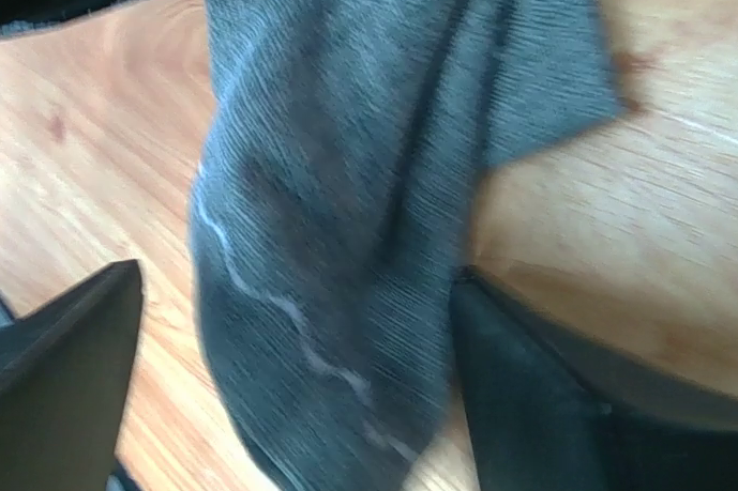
What about the cloth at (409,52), within 5 inches of the jaw tips?
yes
